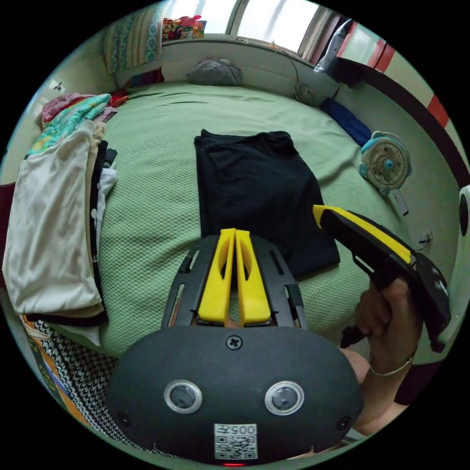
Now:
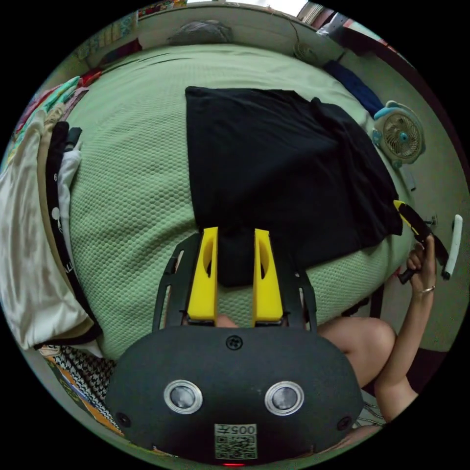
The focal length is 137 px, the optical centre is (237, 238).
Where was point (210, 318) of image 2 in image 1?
on the gripper
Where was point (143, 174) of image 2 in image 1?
[170, 201]
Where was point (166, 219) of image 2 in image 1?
[184, 234]
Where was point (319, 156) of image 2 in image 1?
[301, 194]
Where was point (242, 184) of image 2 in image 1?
[239, 215]
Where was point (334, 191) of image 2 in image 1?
[314, 221]
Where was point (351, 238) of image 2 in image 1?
[330, 258]
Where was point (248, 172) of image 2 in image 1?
[244, 207]
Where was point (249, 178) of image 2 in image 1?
[245, 212]
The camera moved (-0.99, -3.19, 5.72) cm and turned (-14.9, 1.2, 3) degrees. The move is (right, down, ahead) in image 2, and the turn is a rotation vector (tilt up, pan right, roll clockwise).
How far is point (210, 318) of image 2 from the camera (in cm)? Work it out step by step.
Same point in image 1: it moves with the camera, so can't triangulate
Depth by eye ≈ 6.2 cm
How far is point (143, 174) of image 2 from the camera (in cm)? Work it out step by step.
Same point in image 1: (170, 201)
Lens distortion: too large to triangulate
Depth by eye ≈ 13.5 cm
